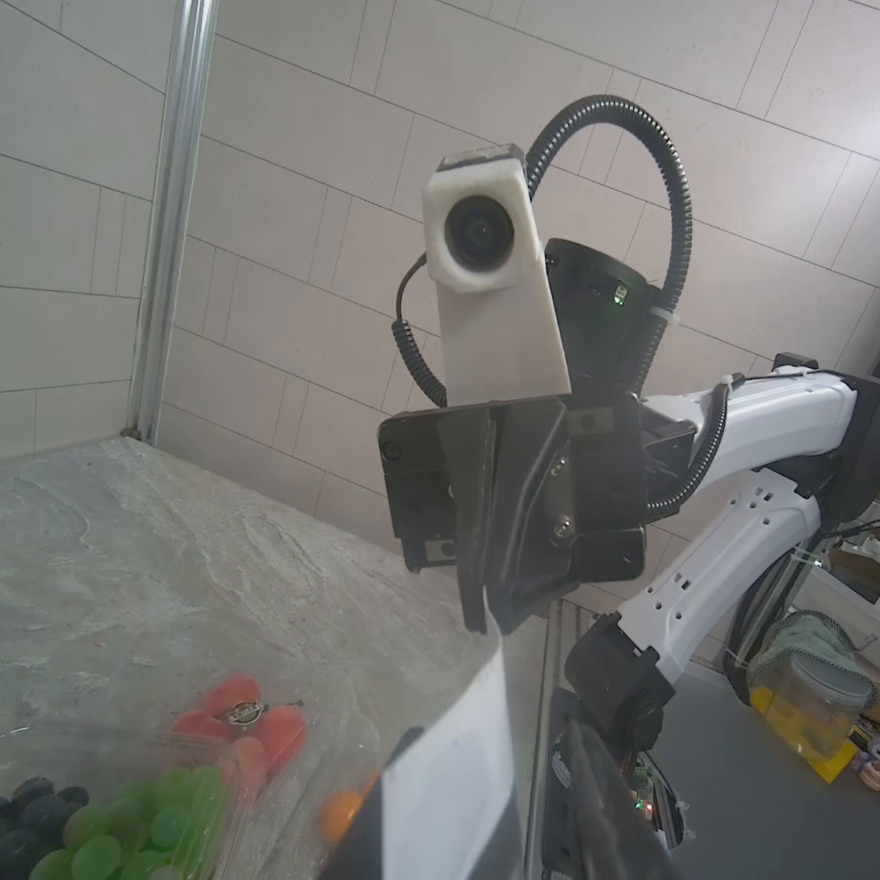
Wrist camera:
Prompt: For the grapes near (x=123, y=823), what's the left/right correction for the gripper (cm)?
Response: About 18.8 centimeters left.

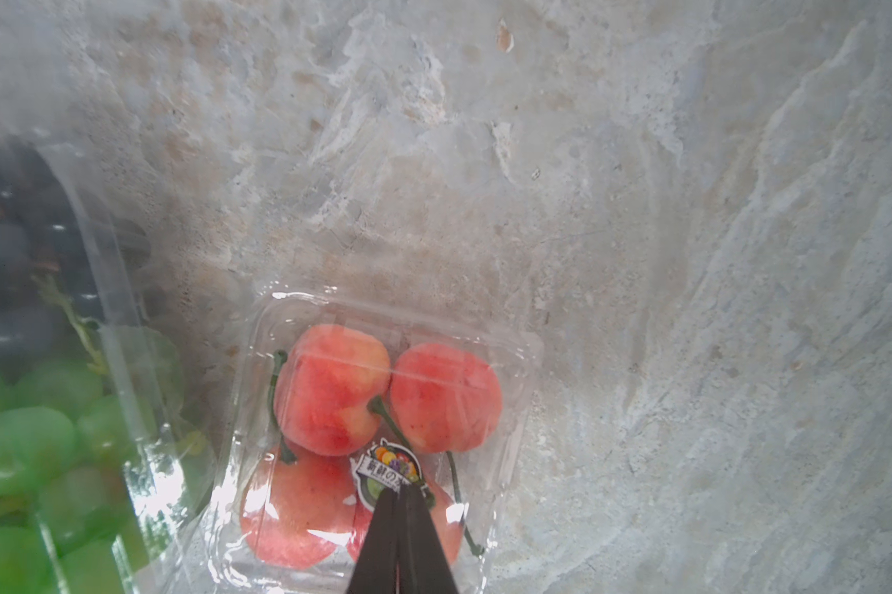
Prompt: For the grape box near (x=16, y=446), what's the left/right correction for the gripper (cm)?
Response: About 9.3 centimeters left.

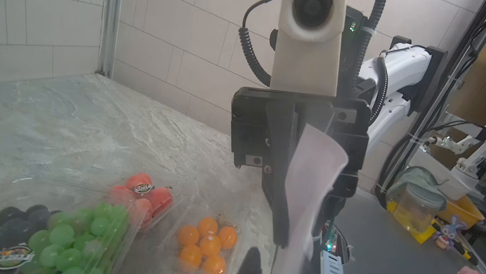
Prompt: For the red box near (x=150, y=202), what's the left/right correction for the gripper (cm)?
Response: About 19.1 centimeters left.

